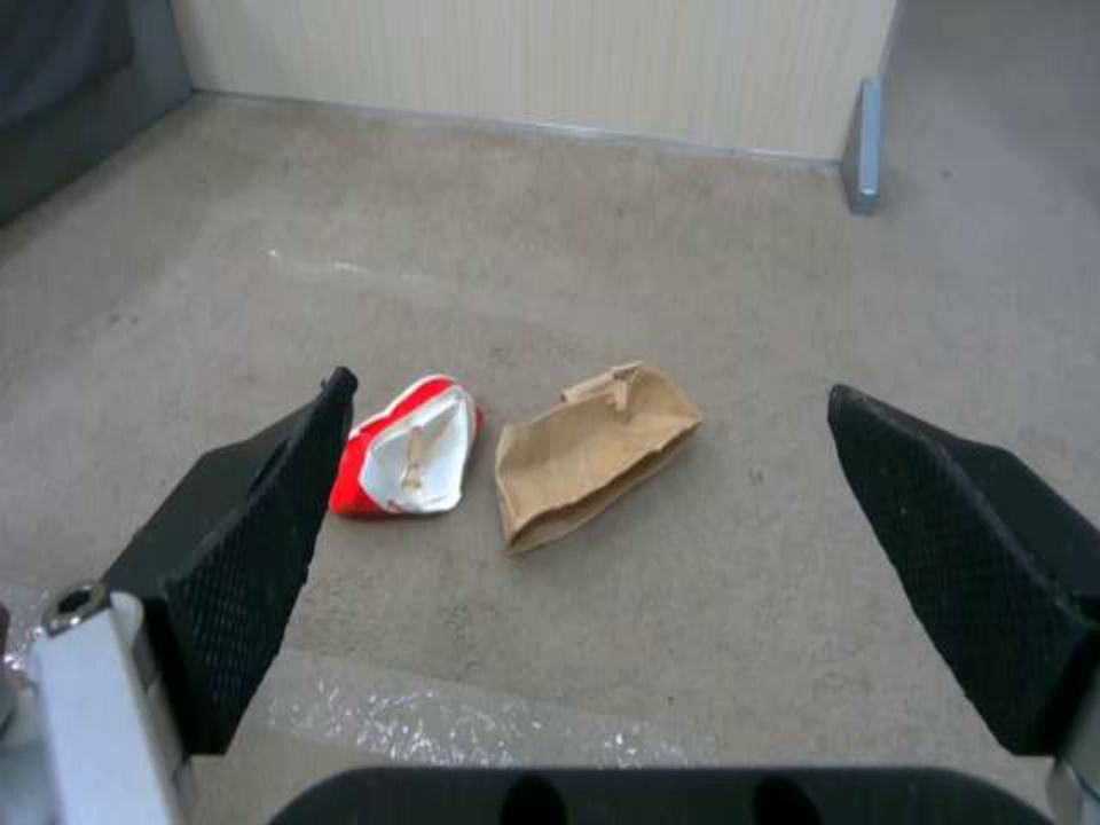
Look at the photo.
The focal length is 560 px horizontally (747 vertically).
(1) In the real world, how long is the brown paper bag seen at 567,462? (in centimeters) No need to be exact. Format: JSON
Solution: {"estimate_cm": 19}
